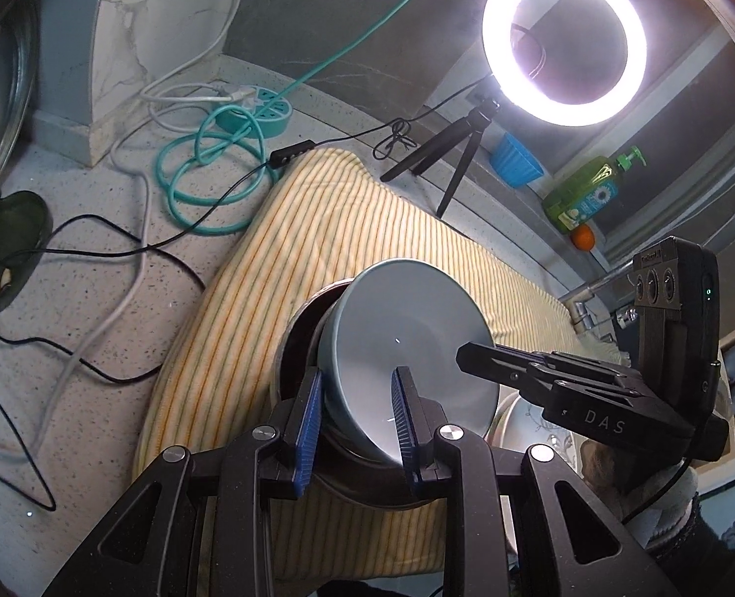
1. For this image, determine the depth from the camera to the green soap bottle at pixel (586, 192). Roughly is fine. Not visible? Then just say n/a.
48 cm
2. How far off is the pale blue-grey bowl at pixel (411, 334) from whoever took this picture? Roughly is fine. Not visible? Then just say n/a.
17 cm
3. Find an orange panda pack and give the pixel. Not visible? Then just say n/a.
n/a
